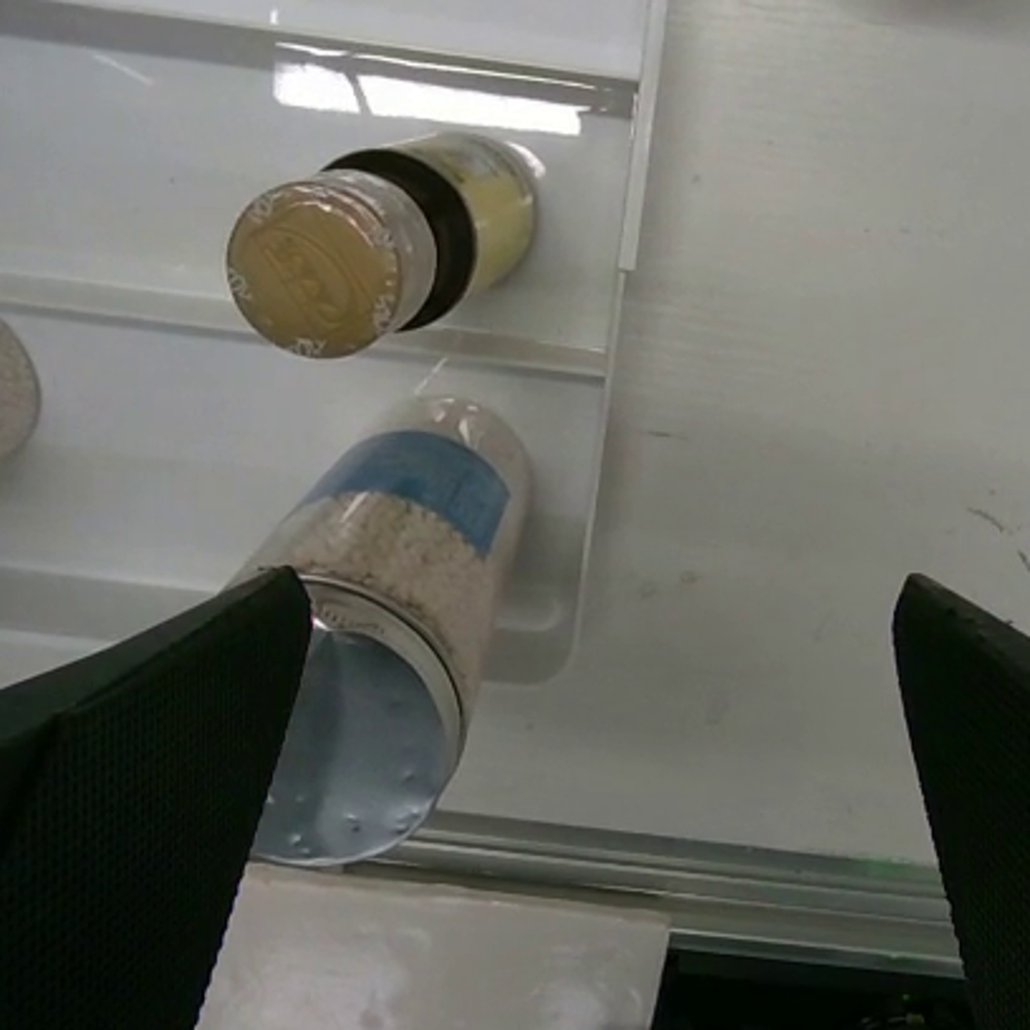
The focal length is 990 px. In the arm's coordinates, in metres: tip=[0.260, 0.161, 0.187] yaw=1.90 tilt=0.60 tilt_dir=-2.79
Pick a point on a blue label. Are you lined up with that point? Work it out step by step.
Blue label: pixel (422, 468)
Where the gripper would land if lowered straight down: (630, 376)
Offset right in the image ≈ -0.051 m
Offset up in the image ≈ -0.010 m
Image right, in the arm's axes = (cos(yaw), sin(yaw)) = (cos(1.90), sin(1.90)) = (-0.323, 0.946)
Image up, in the arm's axes = (-sin(yaw), cos(yaw)) = (-0.946, -0.323)
Move = offset right × image right + offset up × image up = -0.051 × (-0.323, 0.946) + (-0.010) × (-0.946, -0.323) = (0.026, -0.045) m
Target = tip + move = (0.260, 0.161) + (0.026, -0.045) = (0.286, 0.116) m
Length of the move = √(0.026² + (-0.045)²) = 0.052 m
Lined up (within 0.02 m)? 0.052 ≥ 0.02, so no
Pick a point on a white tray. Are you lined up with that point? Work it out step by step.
White tray: pixel (64, 104)
Where the gripper would land if lowered straight down: (630, 376)
Offset right in the image ≈ -0.166 m
Offset up in the image ≈ 0.082 m
Image right, in the arm's axes = (cos(yaw), sin(yaw)) = (cos(1.90), sin(1.90)) = (-0.323, 0.946)
Image up, in the arm's axes = (-sin(yaw), cos(yaw)) = (-0.946, -0.323)
Move = offset right × image right + offset up × image up = -0.166 × (-0.323, 0.946) + 0.082 × (-0.946, -0.323) = (-0.024, -0.184) m
Target = tip + move = (0.260, 0.161) + (-0.024, -0.184) = (0.236, -0.023) m
Length of the move = √((-0.024)² + (-0.184)²) = 0.186 m
Lined up (within 0.02 m)? 0.186 ≥ 0.02, so no
